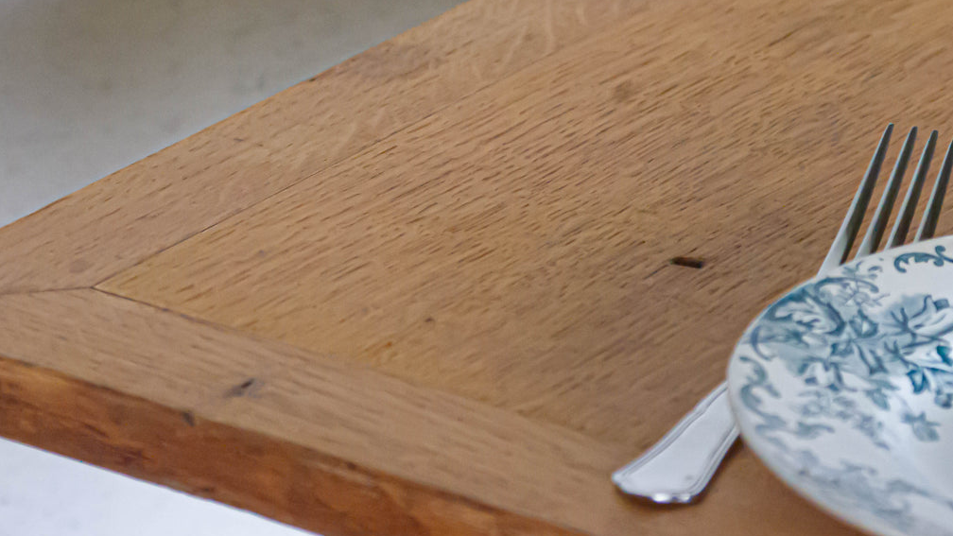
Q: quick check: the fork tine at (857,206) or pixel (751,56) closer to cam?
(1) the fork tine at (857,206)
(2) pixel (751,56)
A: 1
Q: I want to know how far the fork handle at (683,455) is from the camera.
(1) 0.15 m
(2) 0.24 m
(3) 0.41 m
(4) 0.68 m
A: 4
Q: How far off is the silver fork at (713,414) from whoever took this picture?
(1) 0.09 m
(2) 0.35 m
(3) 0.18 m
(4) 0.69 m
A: 4
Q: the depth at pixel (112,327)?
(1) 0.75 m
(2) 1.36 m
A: 1
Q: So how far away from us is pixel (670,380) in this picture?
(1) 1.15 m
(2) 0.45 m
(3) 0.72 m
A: 3
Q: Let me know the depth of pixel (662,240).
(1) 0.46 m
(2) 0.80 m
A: 2
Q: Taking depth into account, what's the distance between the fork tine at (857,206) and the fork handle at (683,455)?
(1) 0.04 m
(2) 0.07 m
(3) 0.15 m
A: 3
